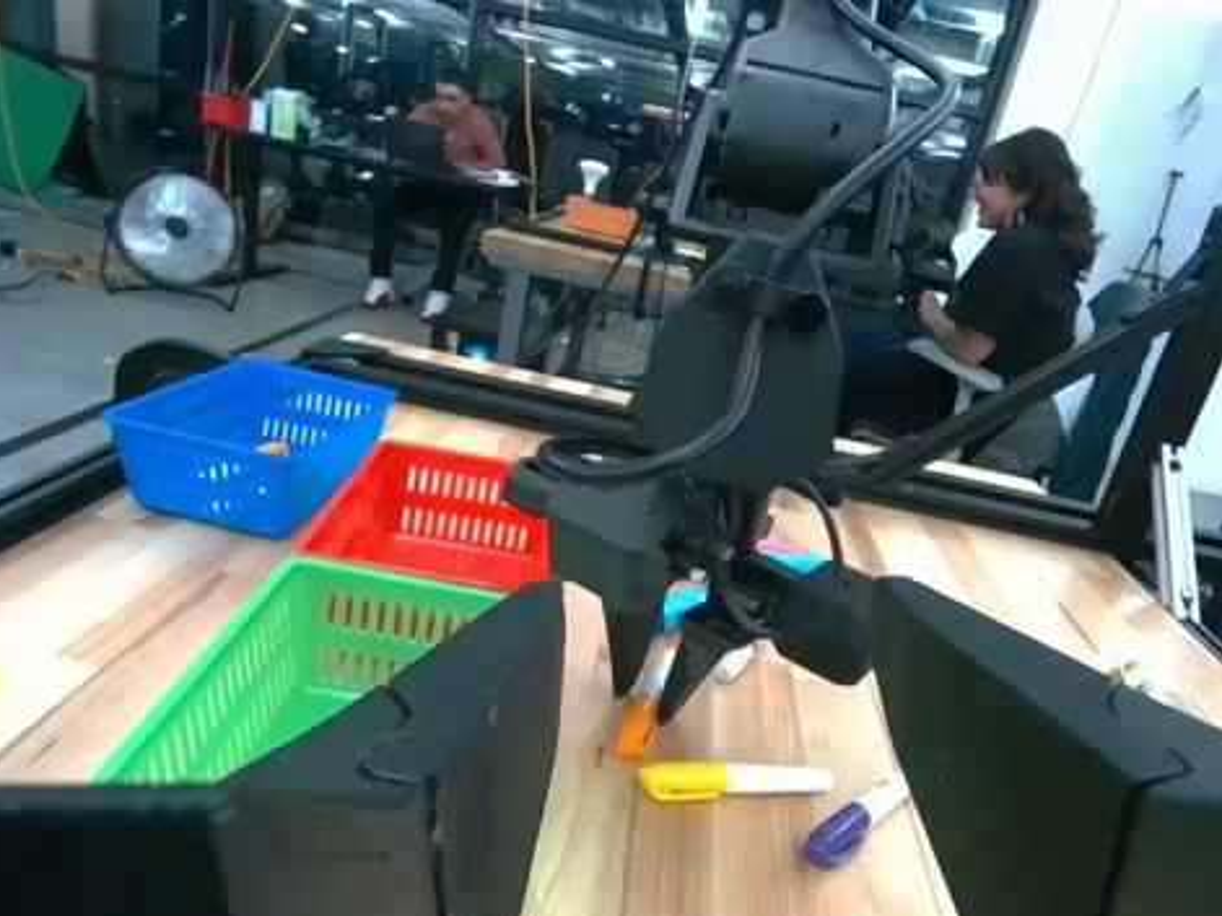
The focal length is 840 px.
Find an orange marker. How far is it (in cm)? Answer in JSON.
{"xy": [639, 725], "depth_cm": 38.0}
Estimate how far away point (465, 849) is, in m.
0.066
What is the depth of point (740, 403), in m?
0.249
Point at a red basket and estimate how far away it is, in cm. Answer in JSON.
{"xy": [416, 520], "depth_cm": 51.0}
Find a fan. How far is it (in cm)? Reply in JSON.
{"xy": [172, 219], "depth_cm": 350.1}
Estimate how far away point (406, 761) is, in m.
0.061
